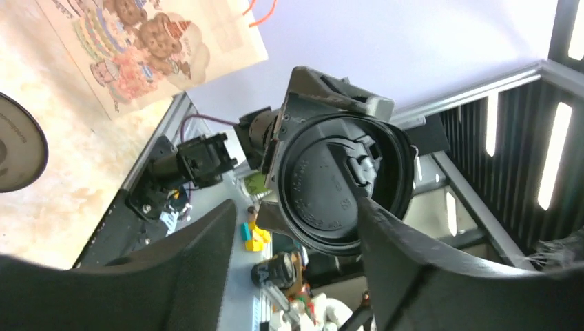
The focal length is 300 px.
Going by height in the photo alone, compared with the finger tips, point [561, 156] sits higher.
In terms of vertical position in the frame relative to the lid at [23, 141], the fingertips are further down.
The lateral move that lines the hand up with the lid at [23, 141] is 242mm to the left.
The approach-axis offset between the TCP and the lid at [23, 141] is 102mm.
